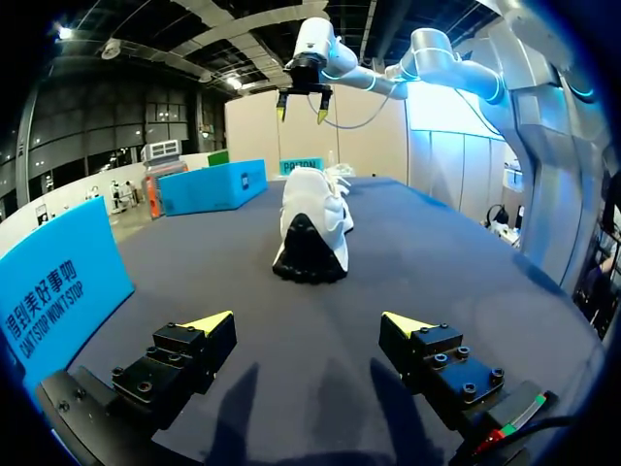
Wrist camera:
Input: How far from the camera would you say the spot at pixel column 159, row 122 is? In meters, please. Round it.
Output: 4.11m
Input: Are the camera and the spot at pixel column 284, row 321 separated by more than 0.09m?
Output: yep
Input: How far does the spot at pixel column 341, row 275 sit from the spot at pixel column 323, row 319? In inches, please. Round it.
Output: 3in
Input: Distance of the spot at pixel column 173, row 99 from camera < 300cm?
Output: nope
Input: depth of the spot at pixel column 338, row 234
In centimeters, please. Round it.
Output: 23cm
